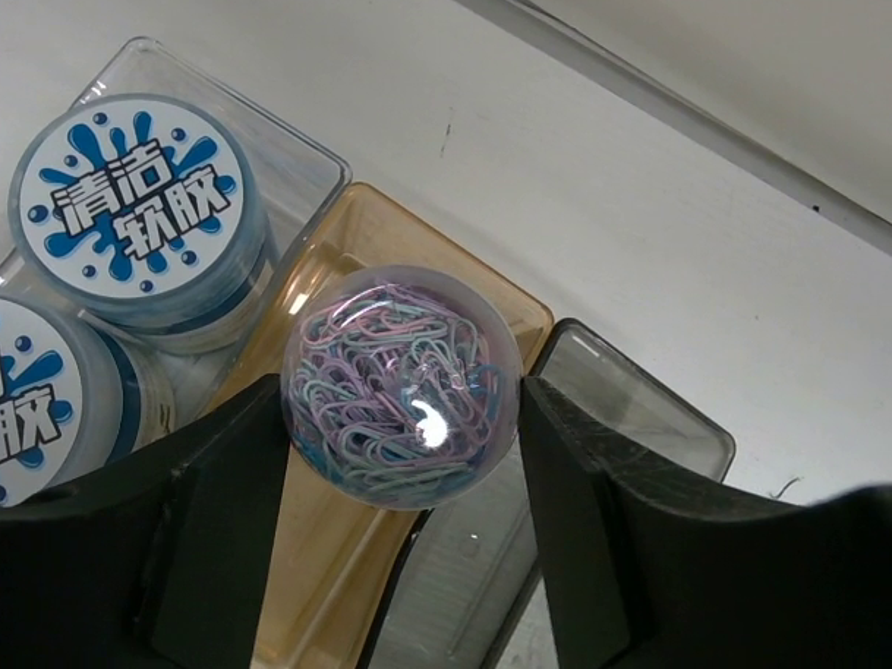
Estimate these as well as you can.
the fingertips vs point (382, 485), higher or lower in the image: higher
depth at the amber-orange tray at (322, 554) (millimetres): 219
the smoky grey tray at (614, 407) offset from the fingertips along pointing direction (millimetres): 16
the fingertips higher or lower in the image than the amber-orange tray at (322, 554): higher
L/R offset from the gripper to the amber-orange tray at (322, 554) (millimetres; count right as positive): -34
